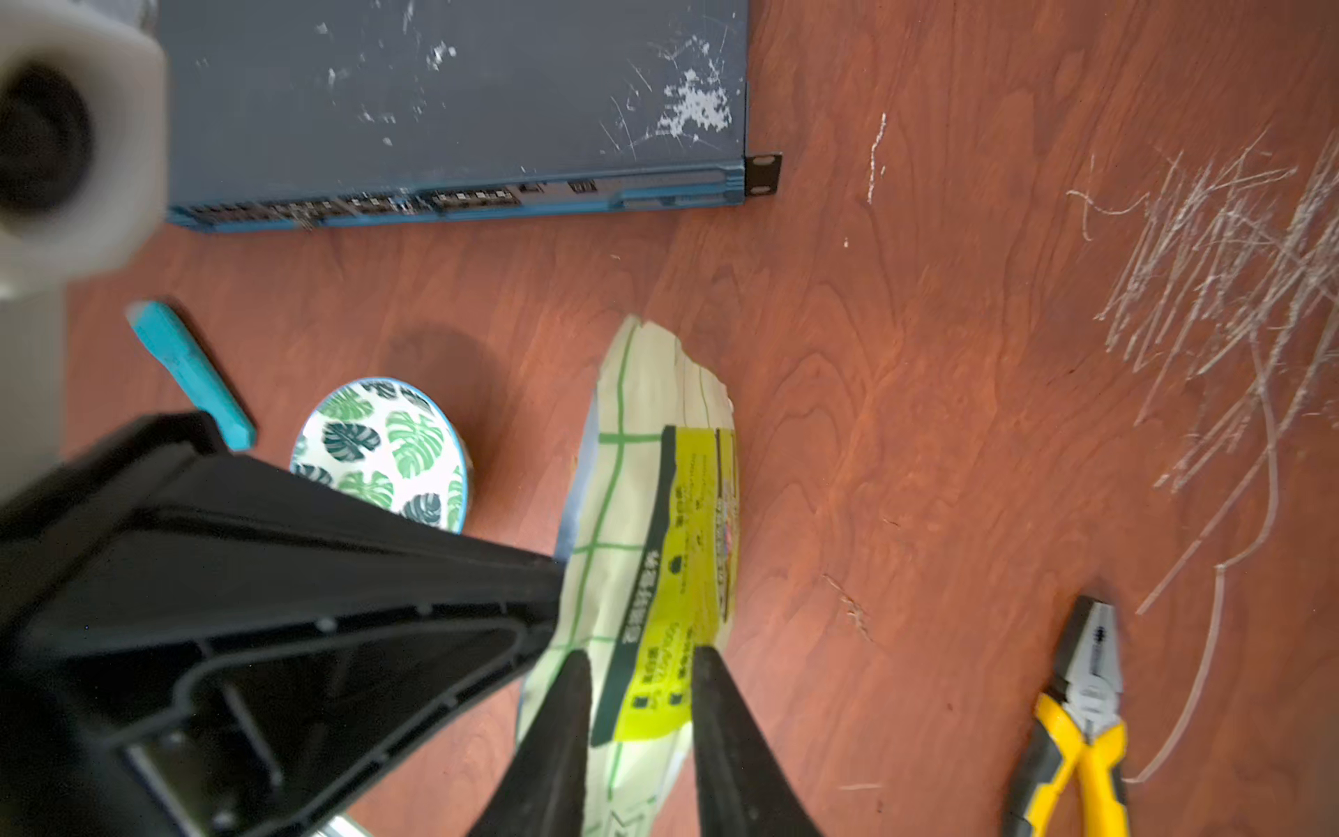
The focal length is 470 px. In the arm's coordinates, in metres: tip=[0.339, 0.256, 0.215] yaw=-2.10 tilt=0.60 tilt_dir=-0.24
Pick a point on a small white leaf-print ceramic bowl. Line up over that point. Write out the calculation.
Small white leaf-print ceramic bowl: at (379, 446)
Going straight down, the gripper lands at: (714, 536)
Error right in the image ≈ -0.228 m
Error up in the image ≈ 0.052 m
Image right, in the arm's axes = (cos(yaw), sin(yaw)) = (cos(-2.10), sin(-2.10)) = (-0.505, -0.863)
Image up, in the arm's axes = (-sin(yaw), cos(yaw)) = (0.863, -0.505)
Move = error right × image right + error up × image up = -0.228 × (-0.505, -0.863) + 0.052 × (0.863, -0.505) = (0.160, 0.171) m
Goal = tip + move = (0.339, 0.256) + (0.160, 0.171) = (0.499, 0.427) m
Distance to move = √(0.160² + 0.171²) = 0.234 m
Already lined up (within 0.02 m)? 0.234 ≥ 0.02, so no
